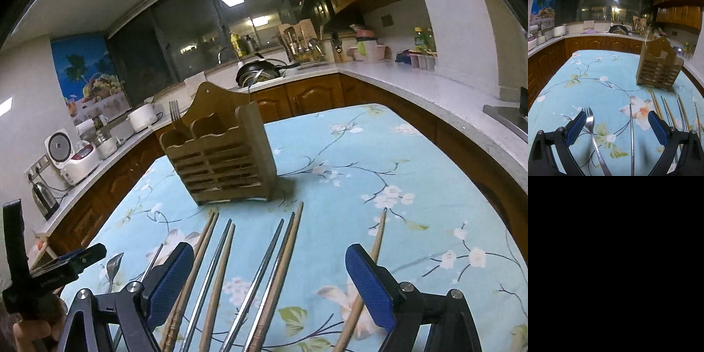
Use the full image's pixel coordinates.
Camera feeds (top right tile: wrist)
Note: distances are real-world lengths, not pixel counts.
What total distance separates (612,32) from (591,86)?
1205 millimetres

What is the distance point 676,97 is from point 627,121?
228 millimetres

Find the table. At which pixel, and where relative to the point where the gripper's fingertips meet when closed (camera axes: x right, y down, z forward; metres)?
(596, 86), offset (-0.061, -0.040, 0.124)

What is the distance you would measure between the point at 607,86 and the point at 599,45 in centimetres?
109.2

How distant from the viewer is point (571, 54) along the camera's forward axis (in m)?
1.178

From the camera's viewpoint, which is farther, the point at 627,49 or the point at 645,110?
the point at 627,49

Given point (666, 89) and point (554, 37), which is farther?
point (554, 37)

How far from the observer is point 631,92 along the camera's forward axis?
0.835ft

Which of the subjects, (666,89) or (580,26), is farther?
(580,26)

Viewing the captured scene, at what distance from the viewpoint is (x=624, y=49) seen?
1.174 m

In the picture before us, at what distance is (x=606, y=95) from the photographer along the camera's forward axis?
0.233 meters

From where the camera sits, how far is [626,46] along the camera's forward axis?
113.4 cm

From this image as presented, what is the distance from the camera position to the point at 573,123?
7.8 cm

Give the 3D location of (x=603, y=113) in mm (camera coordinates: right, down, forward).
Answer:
(-29, 60, 189)

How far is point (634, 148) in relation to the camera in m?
0.133

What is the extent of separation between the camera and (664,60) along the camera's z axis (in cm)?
21.0

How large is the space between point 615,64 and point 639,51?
3.277ft

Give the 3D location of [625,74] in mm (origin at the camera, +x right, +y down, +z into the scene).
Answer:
(36, -55, 327)

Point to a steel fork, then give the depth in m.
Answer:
[592,130], 0.154 m

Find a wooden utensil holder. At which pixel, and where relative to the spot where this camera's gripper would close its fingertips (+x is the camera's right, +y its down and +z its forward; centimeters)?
(659, 67), offset (13.5, -9.9, 10.1)

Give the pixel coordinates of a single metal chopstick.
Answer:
[631,130]

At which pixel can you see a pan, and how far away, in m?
(619,29), 1.041 m
